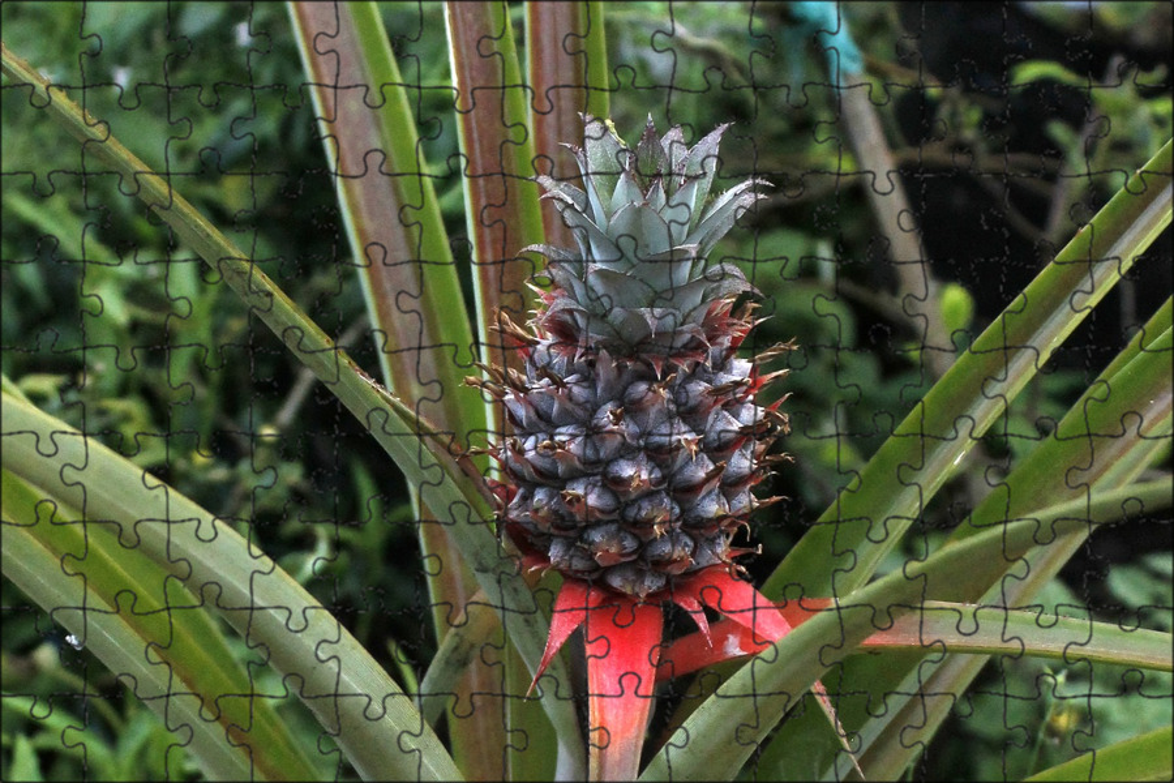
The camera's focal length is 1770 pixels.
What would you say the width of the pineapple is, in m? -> The real width of the pineapple is roughly 0.107 meters.
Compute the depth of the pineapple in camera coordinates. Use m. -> The distance from the camera to the pineapple is 0.669 meters.
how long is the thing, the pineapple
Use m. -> The actual length of the pineapple is close to 0.179 meters.
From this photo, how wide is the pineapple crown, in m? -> The width across the pineapple crown works out to 0.086 meters.
